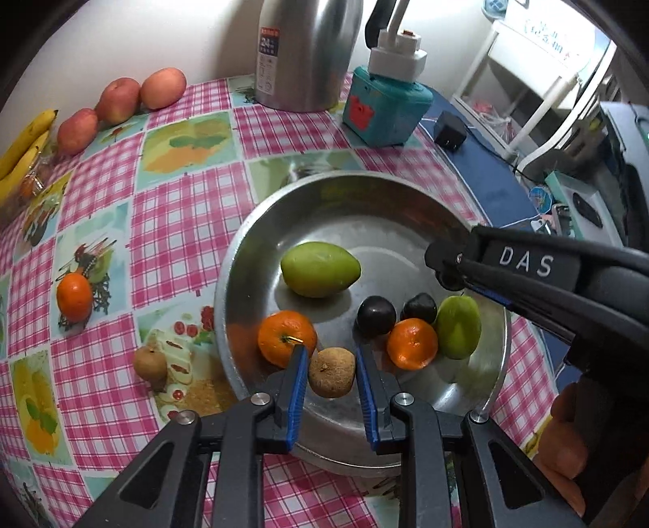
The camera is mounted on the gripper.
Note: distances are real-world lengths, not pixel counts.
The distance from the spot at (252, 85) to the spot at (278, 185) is 10 inches.
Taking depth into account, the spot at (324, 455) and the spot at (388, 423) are 3 inches apart.
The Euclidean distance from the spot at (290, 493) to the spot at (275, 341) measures 4 inches.
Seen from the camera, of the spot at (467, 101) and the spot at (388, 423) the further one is the spot at (467, 101).
